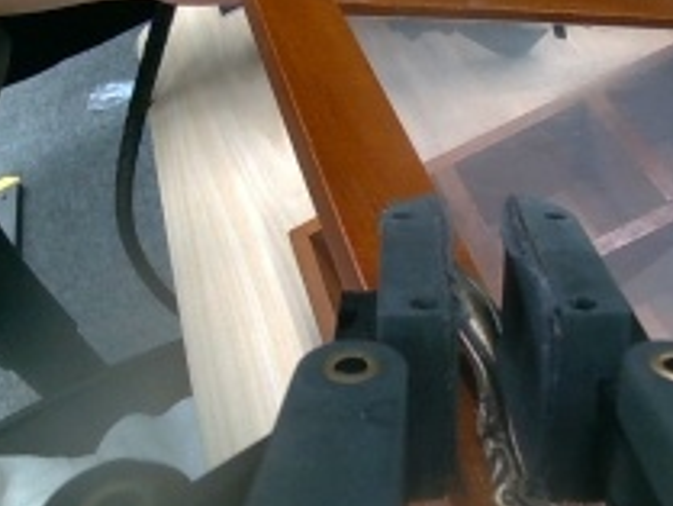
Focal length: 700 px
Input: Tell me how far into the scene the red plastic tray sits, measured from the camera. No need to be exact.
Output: Not in this picture.
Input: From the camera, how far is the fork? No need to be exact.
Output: No fork in view.
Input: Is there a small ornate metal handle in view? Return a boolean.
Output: True
